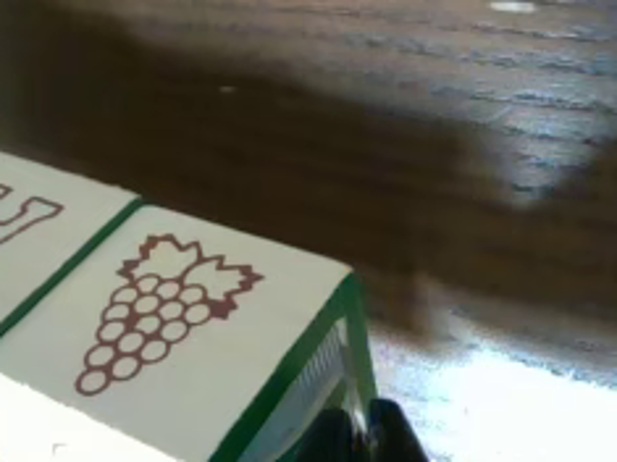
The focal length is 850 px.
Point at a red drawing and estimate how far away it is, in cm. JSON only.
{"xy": [182, 287], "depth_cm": 9.3}
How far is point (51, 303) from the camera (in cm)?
9.4
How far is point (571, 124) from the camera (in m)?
0.099
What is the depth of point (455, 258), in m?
0.110
